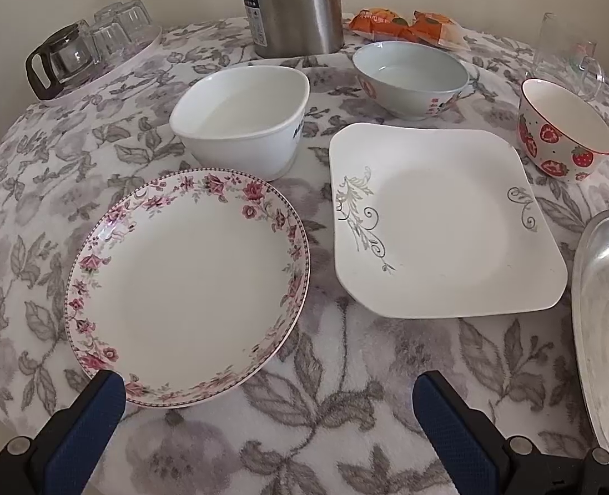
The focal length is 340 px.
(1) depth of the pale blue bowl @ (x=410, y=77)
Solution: around 30.8 cm
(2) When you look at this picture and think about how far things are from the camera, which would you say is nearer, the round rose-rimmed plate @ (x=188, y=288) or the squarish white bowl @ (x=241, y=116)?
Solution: the round rose-rimmed plate
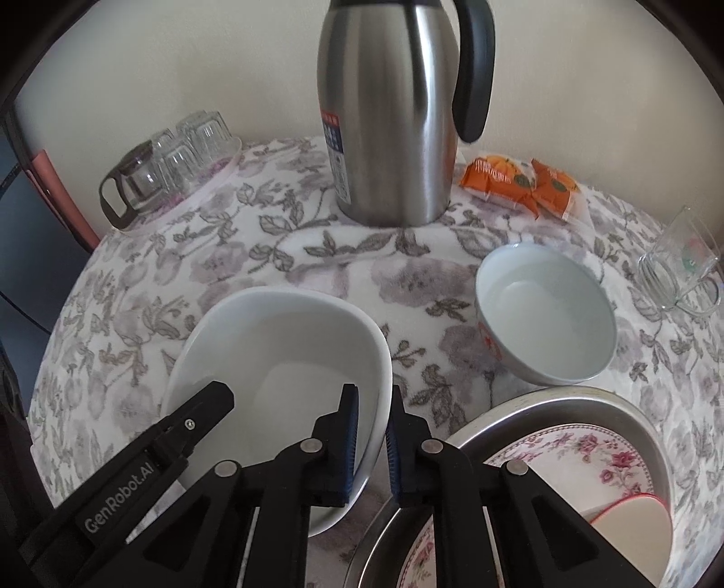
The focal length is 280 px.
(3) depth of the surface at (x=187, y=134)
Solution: around 28.3 cm
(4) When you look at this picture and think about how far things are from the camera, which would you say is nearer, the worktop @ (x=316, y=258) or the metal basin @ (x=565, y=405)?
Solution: the metal basin
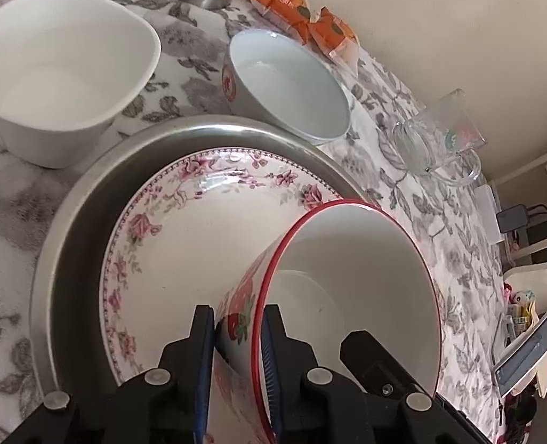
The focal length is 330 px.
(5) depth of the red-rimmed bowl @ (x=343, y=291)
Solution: around 17.3 cm
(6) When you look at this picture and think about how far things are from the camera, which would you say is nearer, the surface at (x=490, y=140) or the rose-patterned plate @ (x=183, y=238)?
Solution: the rose-patterned plate @ (x=183, y=238)
